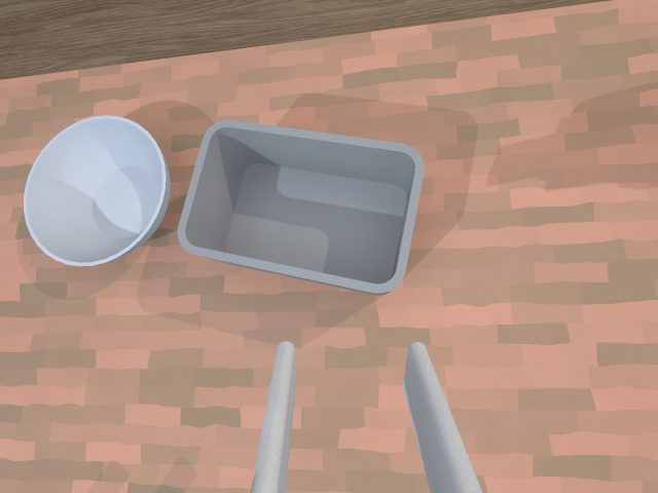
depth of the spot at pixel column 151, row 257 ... 30.8 cm
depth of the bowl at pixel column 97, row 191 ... 32.2 cm
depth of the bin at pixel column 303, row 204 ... 29.3 cm
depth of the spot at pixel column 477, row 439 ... 24.9 cm
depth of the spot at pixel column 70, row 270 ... 31.7 cm
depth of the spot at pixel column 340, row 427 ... 26.3 cm
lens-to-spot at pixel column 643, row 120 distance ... 27.0 cm
